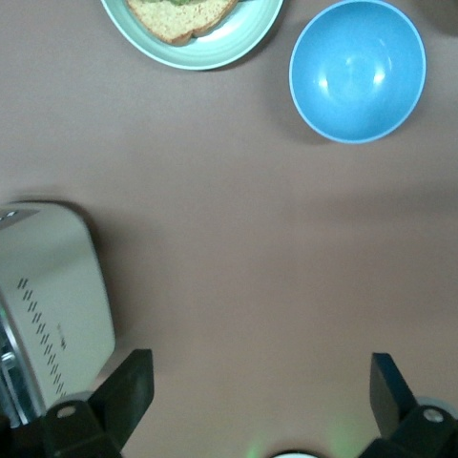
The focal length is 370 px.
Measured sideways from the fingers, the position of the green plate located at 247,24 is 1.2 inches left.
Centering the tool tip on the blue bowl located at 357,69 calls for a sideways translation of 3.5 inches right.
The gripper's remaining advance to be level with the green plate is 10.3 inches.
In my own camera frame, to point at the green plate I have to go up.
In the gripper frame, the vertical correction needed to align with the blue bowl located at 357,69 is 8.7 inches up.
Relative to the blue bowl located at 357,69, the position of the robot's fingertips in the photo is lower.
